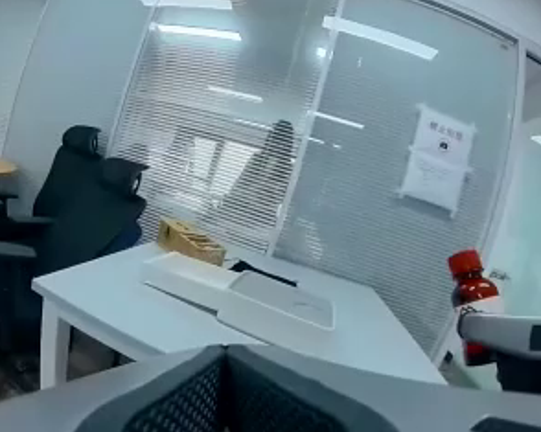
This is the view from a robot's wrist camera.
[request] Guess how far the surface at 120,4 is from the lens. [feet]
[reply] 4.4 feet
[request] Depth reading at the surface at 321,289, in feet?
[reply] 3.7 feet
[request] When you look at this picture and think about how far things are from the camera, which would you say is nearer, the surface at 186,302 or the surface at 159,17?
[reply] the surface at 186,302
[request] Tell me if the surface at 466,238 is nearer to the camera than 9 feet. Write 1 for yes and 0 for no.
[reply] 1
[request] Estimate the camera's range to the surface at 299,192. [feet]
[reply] 4.5 feet
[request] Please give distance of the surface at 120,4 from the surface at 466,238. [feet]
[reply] 8.0 feet
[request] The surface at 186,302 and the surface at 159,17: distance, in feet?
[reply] 5.3 feet
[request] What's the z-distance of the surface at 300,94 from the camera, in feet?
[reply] 4.4 feet
